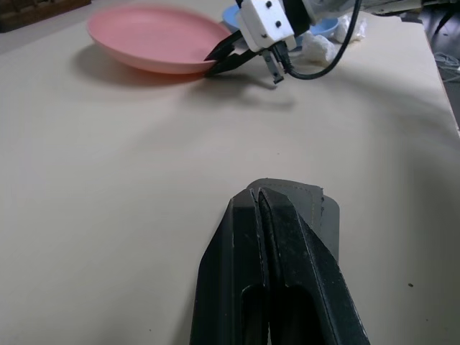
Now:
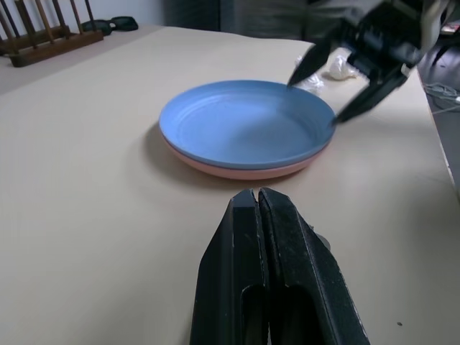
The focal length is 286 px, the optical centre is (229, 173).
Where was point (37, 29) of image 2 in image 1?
out of view
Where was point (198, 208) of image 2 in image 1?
[199, 174]
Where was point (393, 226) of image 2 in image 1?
[402, 189]
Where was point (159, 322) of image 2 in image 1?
[163, 288]
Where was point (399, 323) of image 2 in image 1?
[411, 285]
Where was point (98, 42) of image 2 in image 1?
[86, 6]
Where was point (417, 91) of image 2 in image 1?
[425, 54]
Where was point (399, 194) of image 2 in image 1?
[408, 158]
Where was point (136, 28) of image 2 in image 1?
out of view
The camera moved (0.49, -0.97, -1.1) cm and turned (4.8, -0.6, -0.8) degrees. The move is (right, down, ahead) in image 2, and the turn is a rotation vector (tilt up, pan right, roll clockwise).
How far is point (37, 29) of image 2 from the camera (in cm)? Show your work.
In image 1: out of view, so can't triangulate
Estimated depth ~ 62.7 cm
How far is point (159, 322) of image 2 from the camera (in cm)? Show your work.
In image 1: (163, 288)
Lens distortion: small
With the camera's turn undone = (163, 288) rotated by (-4.8, 0.6, 0.8) degrees = (162, 316)
Shift in y = 316 - 322 = -6 px, too small to triangulate
Estimated depth ~ 16.4 cm
